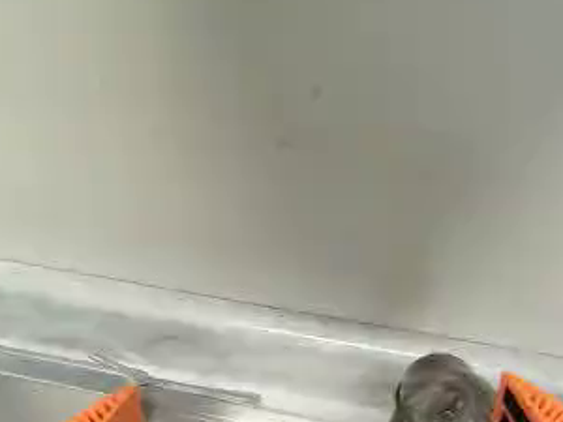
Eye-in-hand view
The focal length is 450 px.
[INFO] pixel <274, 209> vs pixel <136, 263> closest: pixel <274, 209>
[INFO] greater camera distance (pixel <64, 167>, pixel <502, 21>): pixel <64, 167>
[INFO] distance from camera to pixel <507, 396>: 6 in
